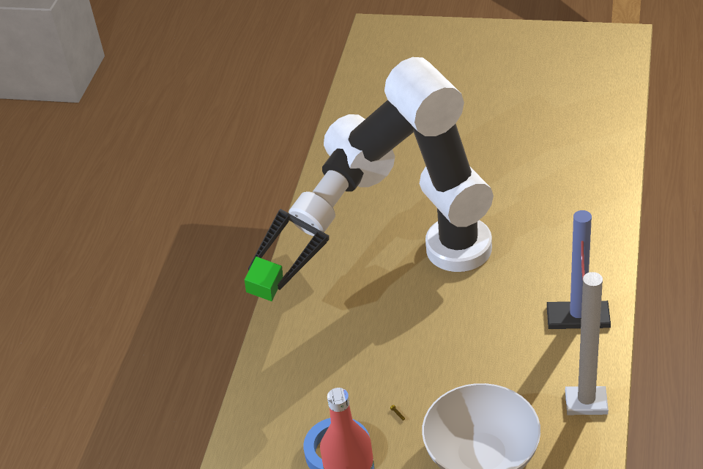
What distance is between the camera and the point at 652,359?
2.980 m

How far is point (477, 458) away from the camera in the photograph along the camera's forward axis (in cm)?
206.9

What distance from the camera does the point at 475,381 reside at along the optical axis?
2190 millimetres

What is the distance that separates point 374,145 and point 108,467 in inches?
43.92

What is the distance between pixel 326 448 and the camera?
6.125 ft

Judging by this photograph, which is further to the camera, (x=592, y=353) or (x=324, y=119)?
(x=324, y=119)

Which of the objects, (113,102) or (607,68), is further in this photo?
(113,102)

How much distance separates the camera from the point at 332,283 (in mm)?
2389

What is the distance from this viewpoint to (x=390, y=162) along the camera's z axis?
7.649ft

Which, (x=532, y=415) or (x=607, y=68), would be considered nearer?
(x=532, y=415)

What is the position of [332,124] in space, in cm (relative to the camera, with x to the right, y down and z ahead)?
(-3.4, -20.1, 234.6)

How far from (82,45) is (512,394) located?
2.273m

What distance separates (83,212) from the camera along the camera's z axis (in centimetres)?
354.3

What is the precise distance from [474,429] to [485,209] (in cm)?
41.9

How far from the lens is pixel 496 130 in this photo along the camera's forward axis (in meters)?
2.667

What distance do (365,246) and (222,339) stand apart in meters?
0.814

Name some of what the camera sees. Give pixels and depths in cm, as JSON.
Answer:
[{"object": "bowl", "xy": [481, 429], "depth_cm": 210.9}, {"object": "block", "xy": [263, 278], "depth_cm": 219.0}]

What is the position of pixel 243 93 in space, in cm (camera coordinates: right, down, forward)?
(-32.7, -42.6, 386.9)
